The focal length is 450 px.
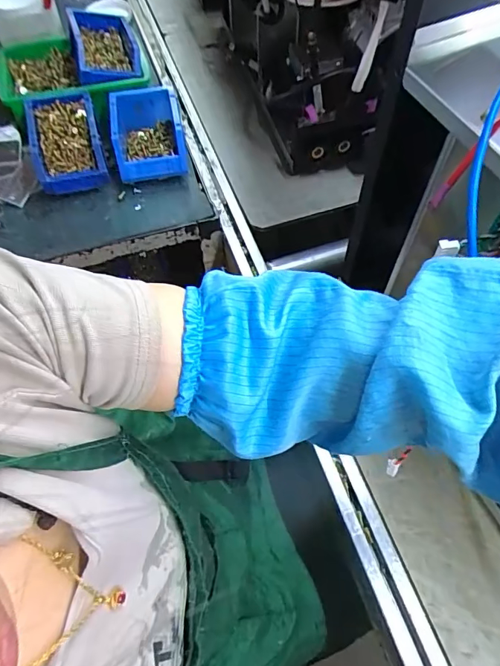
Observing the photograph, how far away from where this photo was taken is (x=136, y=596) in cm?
26.1

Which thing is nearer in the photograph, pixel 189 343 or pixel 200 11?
pixel 189 343

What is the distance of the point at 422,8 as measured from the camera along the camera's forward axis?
0.334 m

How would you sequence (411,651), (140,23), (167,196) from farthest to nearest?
(140,23), (167,196), (411,651)

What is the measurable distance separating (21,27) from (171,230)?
46.4 centimetres

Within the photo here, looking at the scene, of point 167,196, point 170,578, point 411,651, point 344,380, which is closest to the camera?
point 344,380

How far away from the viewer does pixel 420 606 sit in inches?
17.94

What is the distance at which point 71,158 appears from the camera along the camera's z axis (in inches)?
26.59

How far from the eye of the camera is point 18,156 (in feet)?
2.340

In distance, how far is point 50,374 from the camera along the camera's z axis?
0.224 metres

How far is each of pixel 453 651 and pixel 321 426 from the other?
0.327 metres

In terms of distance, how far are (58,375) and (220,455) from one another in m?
0.419

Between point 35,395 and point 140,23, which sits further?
point 140,23

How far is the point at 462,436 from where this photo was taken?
20.8 centimetres

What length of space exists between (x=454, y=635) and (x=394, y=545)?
92mm

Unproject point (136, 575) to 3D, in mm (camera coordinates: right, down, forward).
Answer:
(-67, 143, 263)

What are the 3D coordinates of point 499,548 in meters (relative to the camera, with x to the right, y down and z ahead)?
(0.268, 0.232, 0.480)

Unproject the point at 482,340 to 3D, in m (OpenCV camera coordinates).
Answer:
(0.117, 0.004, 0.225)

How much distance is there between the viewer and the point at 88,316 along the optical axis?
0.235 m

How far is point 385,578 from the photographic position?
47.5 centimetres

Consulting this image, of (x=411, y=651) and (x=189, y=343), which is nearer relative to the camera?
(x=189, y=343)

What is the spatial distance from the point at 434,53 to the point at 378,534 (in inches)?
18.61

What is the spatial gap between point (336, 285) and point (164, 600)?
8.64 inches
